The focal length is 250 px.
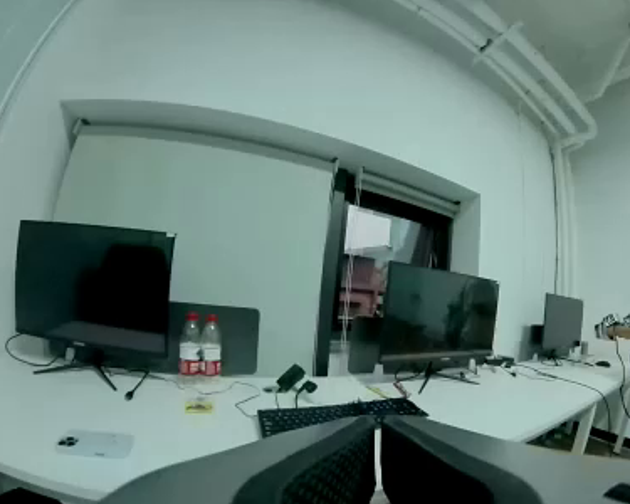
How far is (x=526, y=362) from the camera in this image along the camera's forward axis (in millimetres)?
1127

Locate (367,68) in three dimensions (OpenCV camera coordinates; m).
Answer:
(0.230, -0.979, 1.204)

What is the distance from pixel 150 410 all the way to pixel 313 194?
1013mm

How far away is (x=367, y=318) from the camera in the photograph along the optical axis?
935 mm

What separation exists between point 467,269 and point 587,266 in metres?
1.393

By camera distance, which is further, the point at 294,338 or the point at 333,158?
the point at 333,158

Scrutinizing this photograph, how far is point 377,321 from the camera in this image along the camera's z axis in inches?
37.03

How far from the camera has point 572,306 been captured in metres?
1.149

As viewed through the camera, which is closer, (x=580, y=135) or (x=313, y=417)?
(x=313, y=417)

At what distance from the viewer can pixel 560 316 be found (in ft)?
3.620

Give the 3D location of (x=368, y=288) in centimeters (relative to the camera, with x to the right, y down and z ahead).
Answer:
(29.5, 19.8, 137.0)

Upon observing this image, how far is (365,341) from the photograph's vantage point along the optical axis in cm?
92.2

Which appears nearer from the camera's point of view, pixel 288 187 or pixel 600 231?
pixel 288 187

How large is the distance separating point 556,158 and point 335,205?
213.2 centimetres

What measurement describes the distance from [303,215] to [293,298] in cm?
37.0

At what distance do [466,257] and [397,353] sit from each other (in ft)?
2.821

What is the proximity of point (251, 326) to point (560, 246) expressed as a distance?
2.322 meters

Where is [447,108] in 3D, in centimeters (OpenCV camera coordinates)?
(74.6, -89.5, 131.6)

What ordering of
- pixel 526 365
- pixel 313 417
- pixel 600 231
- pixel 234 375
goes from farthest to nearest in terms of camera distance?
pixel 600 231, pixel 526 365, pixel 234 375, pixel 313 417

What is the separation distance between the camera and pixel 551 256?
1.476 metres

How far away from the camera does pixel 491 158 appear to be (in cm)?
136.5

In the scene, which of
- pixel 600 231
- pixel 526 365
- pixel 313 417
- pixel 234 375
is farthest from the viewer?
pixel 600 231

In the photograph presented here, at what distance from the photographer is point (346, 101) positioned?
1.136 metres
